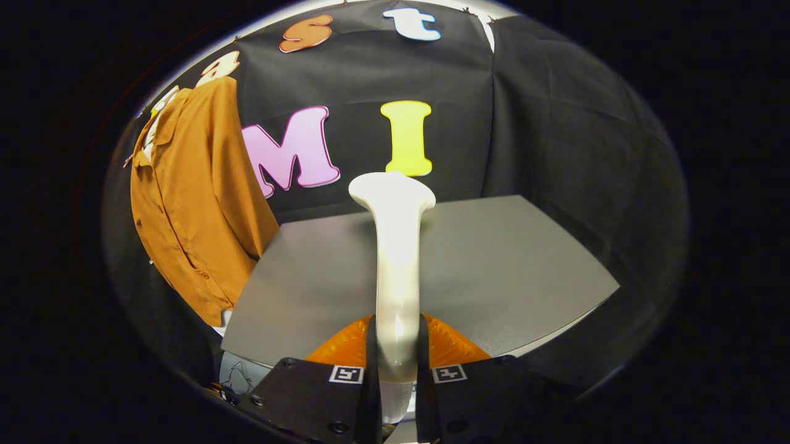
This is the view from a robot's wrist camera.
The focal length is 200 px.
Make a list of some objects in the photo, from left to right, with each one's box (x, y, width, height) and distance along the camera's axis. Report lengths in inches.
pink letter: [242, 106, 98, 93]; 21.1 in
yellow letter: [381, 101, 51, 75]; 21.7 in

